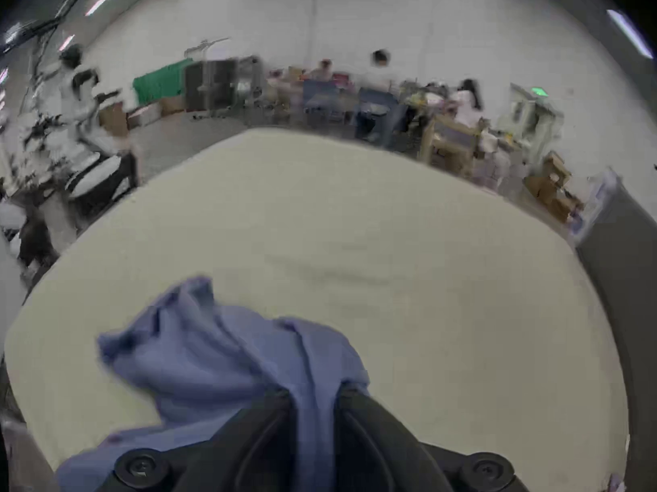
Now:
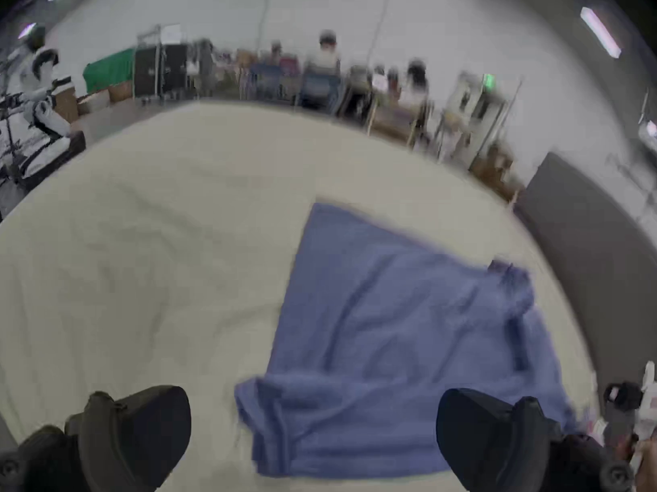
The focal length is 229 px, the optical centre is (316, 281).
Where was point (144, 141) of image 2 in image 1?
[193, 188]
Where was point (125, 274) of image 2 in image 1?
hidden
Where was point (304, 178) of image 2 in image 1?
[380, 255]
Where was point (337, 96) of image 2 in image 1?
[392, 114]
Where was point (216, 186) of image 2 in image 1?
[283, 277]
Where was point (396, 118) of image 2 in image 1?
[452, 135]
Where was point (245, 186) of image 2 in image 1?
[317, 275]
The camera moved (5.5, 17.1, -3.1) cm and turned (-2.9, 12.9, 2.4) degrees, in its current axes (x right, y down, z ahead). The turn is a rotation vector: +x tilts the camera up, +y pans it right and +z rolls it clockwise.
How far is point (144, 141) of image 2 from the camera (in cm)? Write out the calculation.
In image 1: (193, 188)
Lens distortion: too large to triangulate
Estimated depth ≈ 52.4 cm
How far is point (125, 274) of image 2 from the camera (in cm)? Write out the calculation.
In image 1: hidden, so can't triangulate
Estimated depth ≈ 23.9 cm
